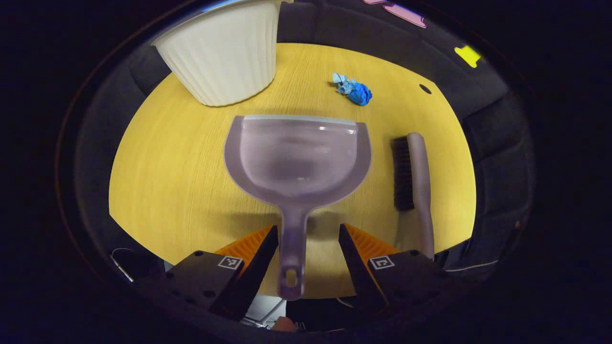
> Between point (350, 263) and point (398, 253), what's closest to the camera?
Point (398, 253)
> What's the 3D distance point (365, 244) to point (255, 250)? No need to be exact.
0.08 m
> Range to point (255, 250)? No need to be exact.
0.09 m
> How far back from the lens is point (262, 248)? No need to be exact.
0.10 m
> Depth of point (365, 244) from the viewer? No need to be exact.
0.10 m
